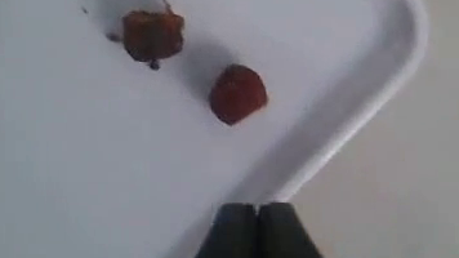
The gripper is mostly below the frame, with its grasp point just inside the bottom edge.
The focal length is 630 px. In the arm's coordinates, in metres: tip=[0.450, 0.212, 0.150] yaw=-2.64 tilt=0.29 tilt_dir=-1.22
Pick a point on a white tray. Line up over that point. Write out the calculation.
White tray: at (34, 177)
Going straight down, the gripper lands at: (231, 125)
Gap right in the picture ≈ -0.086 m
Gap up in the picture ≈ -0.027 m
Picture right, in the arm's axes = (cos(yaw), sin(yaw)) = (cos(-2.64), sin(-2.64)) = (-0.877, -0.481)
Picture up, in the arm's axes = (-sin(yaw), cos(yaw)) = (0.481, -0.877)
Move = gap right × picture right + gap up × picture up = -0.086 × (-0.877, -0.481) + (-0.027) × (0.481, -0.877) = (0.062, 0.065) m
New position = tip + move = (0.450, 0.212) + (0.062, 0.065) = (0.512, 0.277) m
Distance to move = √(0.062² + 0.065²) = 0.090 m
Already lined up (within 0.02 m)? 0.090 ≥ 0.02, so no
